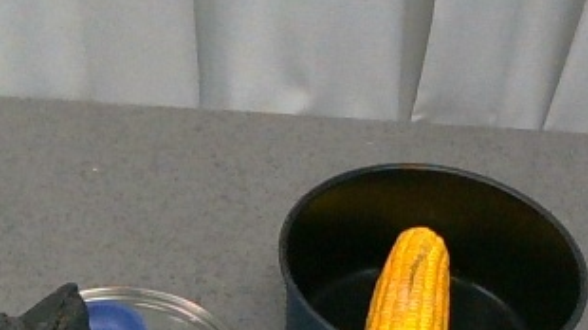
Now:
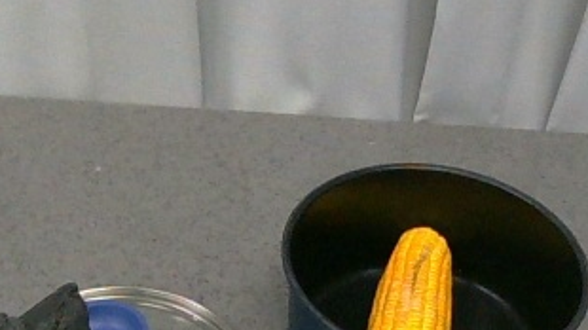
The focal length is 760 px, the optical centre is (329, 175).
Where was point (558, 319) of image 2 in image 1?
[555, 319]
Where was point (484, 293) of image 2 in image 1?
[482, 292]
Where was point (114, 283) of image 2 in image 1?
[112, 284]
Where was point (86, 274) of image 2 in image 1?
[83, 274]
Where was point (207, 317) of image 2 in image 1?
[205, 318]
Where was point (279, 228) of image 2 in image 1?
[276, 228]
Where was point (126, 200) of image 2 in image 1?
[123, 200]
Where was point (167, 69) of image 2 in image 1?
[165, 69]
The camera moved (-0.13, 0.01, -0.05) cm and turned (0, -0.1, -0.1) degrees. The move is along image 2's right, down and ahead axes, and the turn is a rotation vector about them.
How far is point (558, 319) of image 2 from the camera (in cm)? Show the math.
In image 1: (555, 319)
Lens distortion: small
With the camera's turn undone = (555, 319) rotated by (0, 0.1, 0.1) degrees = (556, 319)
Parallax in x = 556 − 558 = -2 px, too small to triangulate
Estimated depth ≈ 43.0 cm
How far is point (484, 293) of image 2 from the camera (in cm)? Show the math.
In image 1: (482, 292)
Lens distortion: small
With the camera's turn undone = (482, 292) rotated by (0, 0.1, 0.1) degrees = (483, 292)
Parallax in x = 483 − 484 = -1 px, too small to triangulate
Estimated depth ≈ 50.9 cm
